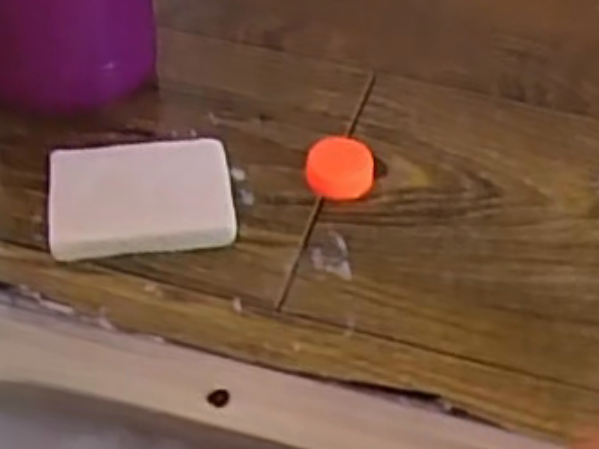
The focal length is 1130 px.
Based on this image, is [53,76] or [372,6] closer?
[53,76]

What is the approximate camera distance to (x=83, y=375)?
453 mm

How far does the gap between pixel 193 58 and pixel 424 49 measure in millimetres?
125

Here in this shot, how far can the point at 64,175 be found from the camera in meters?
0.50

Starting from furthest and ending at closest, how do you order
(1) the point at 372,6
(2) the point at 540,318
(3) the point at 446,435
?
1. (1) the point at 372,6
2. (2) the point at 540,318
3. (3) the point at 446,435

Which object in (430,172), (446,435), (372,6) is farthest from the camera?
(372,6)

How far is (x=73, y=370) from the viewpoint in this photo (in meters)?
0.45

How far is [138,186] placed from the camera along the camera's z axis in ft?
1.65

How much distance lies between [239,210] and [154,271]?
0.05 m

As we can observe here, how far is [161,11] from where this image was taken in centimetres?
61.5

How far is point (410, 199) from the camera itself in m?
0.53

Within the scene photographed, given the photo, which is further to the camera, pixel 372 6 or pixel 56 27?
pixel 372 6

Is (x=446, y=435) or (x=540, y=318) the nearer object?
(x=446, y=435)

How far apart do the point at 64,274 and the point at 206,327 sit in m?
0.07

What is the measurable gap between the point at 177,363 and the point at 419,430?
0.323ft

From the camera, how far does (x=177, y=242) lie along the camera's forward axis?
1.623ft

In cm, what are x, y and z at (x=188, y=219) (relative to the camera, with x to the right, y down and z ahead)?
(-4.8, -0.2, 49.4)

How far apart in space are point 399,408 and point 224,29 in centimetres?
25.9

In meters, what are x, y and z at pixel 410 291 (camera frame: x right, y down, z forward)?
(0.048, 0.029, 0.487)

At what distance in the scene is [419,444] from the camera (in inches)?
17.00

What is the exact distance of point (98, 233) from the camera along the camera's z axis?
486mm

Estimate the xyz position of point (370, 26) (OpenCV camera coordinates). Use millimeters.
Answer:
(40, -110, 624)

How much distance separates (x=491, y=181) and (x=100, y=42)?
197 mm
